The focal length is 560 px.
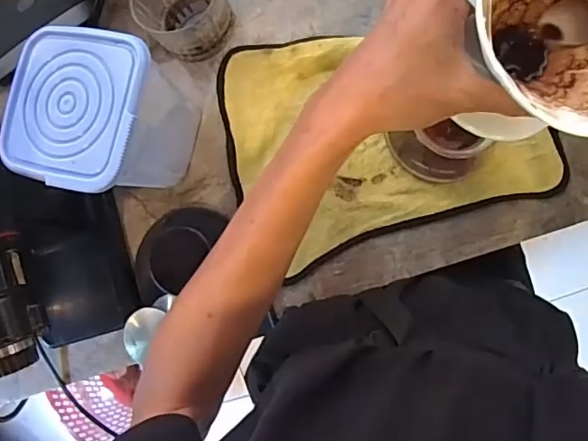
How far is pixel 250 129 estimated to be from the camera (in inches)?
20.91

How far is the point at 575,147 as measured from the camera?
507 millimetres

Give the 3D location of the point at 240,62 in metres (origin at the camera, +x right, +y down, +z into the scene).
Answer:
(-0.056, -0.156, 0.532)

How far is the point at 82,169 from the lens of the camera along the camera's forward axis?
0.350 metres

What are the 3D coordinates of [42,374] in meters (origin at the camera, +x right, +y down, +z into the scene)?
(-0.283, 0.158, 0.547)

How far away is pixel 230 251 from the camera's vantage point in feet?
1.107

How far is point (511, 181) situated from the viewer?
0.500 meters

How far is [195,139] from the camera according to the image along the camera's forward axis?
0.535 m

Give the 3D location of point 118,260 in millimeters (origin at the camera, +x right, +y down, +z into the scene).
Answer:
(-175, 36, 530)

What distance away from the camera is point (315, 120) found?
301 mm

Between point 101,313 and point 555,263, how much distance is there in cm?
120.8

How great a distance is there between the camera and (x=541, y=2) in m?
0.278

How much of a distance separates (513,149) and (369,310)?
21.9 cm

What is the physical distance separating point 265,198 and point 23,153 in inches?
7.18

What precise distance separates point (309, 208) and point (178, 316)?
110 millimetres

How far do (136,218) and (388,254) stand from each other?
0.253 meters

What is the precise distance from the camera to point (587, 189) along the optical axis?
50.7 centimetres
